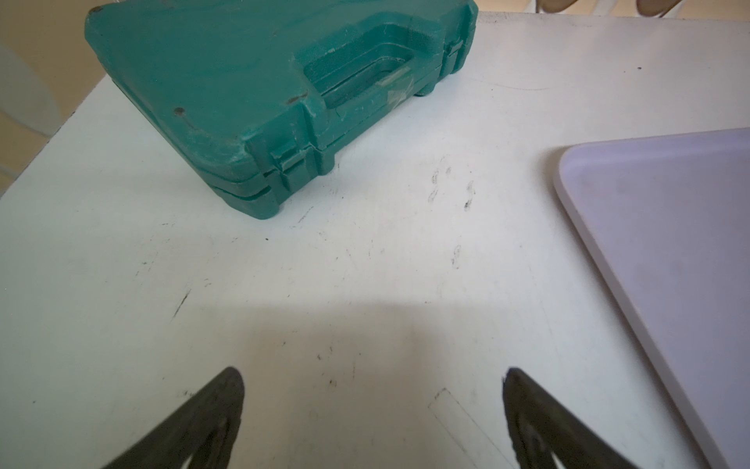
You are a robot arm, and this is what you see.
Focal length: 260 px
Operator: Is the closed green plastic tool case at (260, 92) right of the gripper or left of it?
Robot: left
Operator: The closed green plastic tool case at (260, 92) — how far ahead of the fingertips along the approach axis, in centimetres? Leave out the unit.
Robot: 9.8
